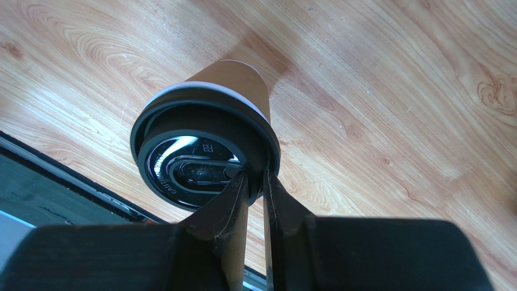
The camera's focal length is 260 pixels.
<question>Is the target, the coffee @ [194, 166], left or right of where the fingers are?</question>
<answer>left</answer>
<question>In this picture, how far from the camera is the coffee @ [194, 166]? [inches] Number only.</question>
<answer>5.8</answer>
